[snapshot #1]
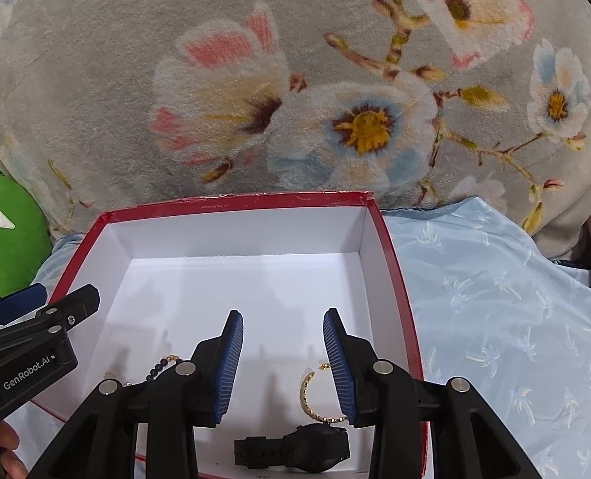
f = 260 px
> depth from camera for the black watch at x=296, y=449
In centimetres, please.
15 centimetres
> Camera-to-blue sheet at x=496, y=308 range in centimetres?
26 centimetres
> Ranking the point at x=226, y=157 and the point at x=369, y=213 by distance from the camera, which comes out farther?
the point at x=226, y=157
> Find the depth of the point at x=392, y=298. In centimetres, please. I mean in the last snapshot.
20 centimetres
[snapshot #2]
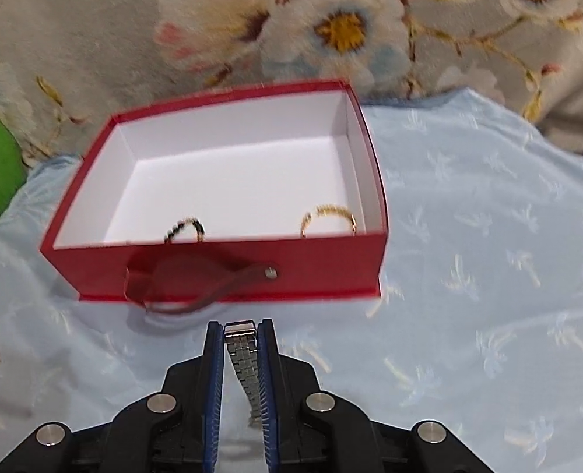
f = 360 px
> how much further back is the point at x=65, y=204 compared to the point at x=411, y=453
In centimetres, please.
27 centimetres
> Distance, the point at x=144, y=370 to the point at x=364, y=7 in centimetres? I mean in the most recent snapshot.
50 centimetres
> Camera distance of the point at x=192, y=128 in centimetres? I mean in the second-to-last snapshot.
28 centimetres
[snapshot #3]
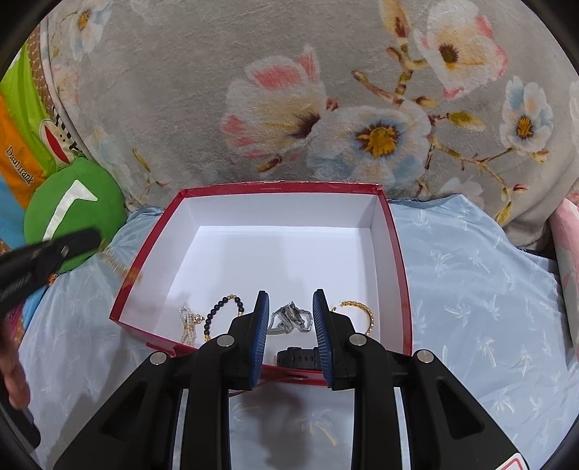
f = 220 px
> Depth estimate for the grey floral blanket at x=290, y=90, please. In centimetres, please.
27 centimetres
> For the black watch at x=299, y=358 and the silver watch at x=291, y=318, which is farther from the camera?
the silver watch
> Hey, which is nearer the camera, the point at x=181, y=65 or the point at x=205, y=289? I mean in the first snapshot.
the point at x=181, y=65
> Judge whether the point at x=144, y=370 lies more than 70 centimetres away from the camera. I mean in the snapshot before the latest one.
no
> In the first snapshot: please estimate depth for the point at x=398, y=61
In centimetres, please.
22 centimetres
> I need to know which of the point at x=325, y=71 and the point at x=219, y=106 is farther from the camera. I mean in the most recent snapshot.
the point at x=219, y=106
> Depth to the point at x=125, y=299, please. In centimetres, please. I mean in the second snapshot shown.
35 centimetres
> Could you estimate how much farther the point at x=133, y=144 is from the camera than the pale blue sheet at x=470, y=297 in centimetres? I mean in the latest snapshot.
9 centimetres
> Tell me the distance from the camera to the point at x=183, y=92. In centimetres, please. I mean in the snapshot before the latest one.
52 centimetres
